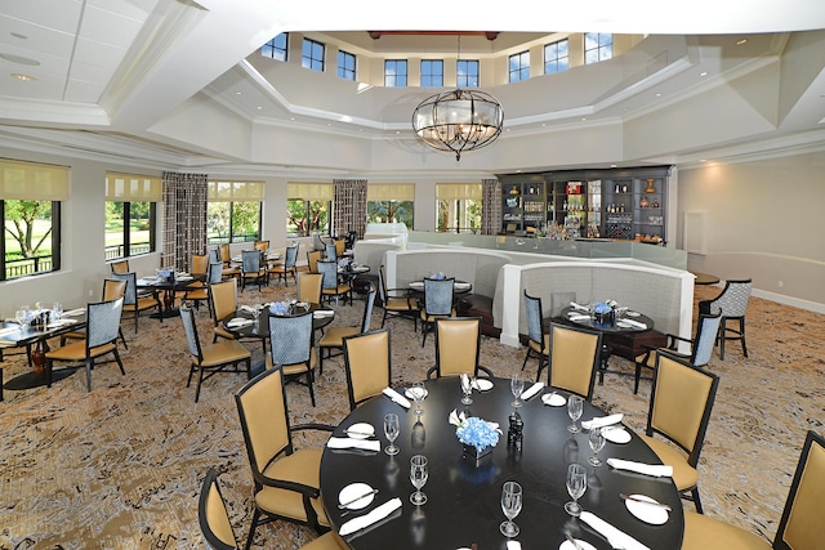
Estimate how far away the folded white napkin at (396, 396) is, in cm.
286.4
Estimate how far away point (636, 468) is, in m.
2.123
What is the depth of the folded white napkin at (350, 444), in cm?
231.8
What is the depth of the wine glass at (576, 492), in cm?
180.4
